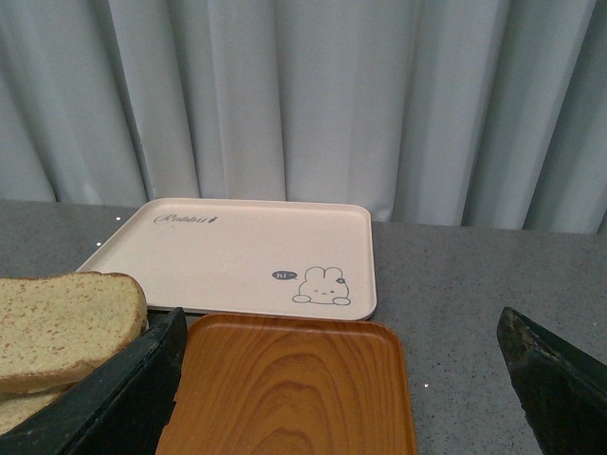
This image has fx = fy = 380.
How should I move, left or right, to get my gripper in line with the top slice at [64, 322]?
left
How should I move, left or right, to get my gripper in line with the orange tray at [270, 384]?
left
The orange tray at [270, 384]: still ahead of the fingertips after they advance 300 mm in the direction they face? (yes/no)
no
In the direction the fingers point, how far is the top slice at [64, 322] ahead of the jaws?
166 mm
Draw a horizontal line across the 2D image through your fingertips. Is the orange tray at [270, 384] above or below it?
below
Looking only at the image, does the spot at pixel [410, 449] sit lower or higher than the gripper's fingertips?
lower
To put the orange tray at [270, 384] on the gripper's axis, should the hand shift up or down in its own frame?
down
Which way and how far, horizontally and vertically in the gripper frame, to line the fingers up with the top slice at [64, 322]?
218 mm to the left; 162 mm down
